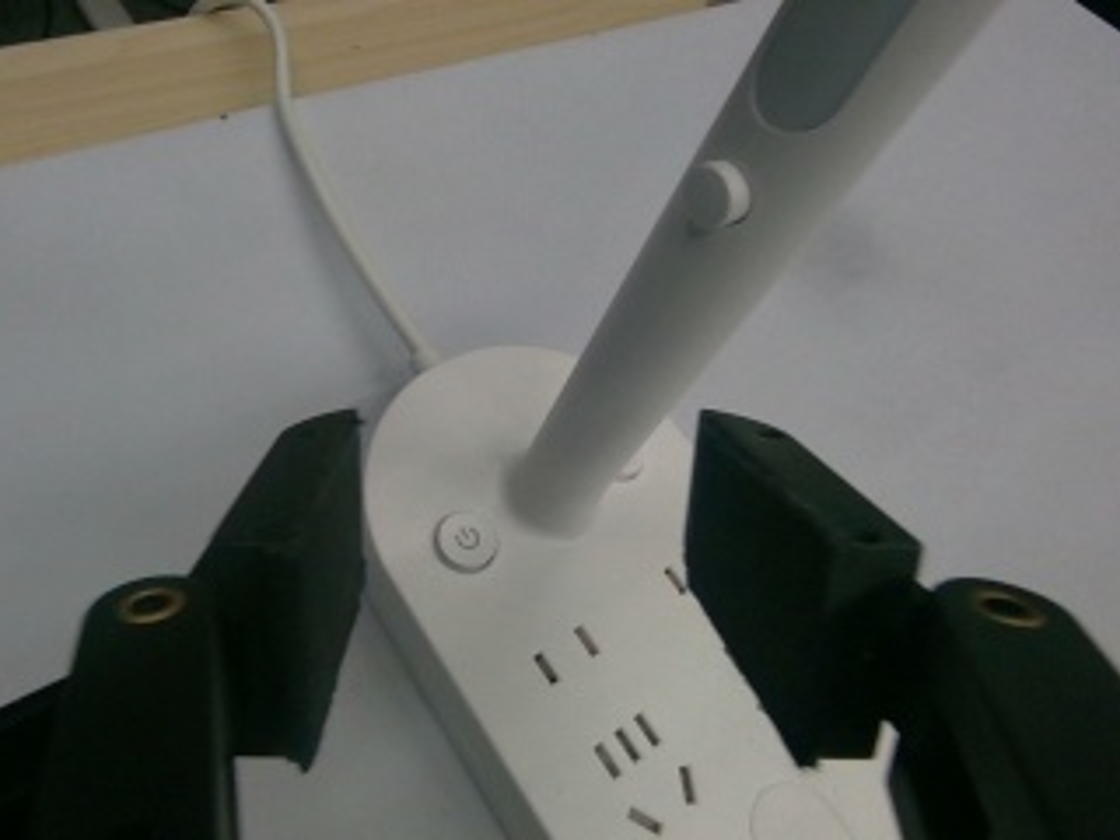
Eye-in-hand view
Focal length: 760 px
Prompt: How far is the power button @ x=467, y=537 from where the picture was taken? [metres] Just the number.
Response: 0.192

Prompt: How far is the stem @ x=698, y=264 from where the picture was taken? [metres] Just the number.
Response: 0.120

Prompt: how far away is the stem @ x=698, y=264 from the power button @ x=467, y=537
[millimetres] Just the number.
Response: 97

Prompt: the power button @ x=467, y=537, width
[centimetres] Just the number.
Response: 1.6

